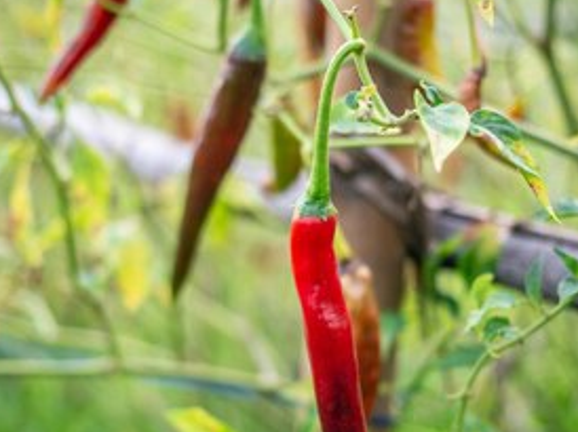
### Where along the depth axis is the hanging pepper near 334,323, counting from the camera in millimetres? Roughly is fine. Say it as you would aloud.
Three hundred seventy-four millimetres.

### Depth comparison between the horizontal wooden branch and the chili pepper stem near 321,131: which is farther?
The horizontal wooden branch.

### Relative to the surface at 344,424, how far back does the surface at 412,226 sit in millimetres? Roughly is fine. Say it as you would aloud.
One hundred sixty-three millimetres.

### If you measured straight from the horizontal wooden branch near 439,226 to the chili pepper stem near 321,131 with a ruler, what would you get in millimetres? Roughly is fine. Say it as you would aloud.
Two hundred twenty-one millimetres.

